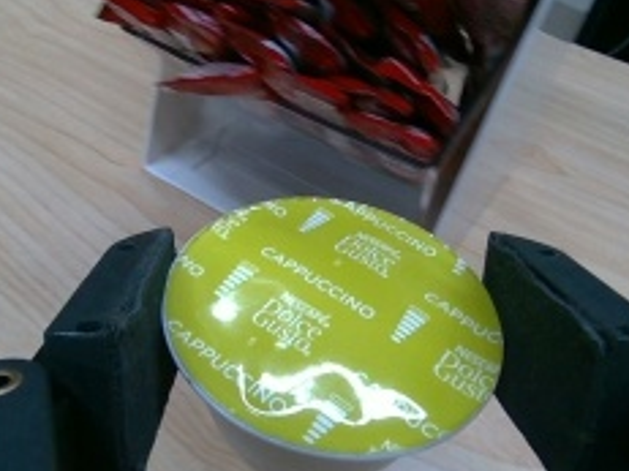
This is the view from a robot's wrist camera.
Subtracting the depth of the cappuccino capsule at x=330, y=319 from that of pixel x=374, y=197 gives nineteen centimetres.
Pixel x=374, y=197 and pixel x=423, y=319 are nineteen centimetres apart.
Measured in 3D, the distance from the cappuccino capsule at x=330, y=319 to pixel x=554, y=175 is twenty-seven centimetres.
The distance between the camera and pixel x=202, y=36 comes out to eighteen centimetres.
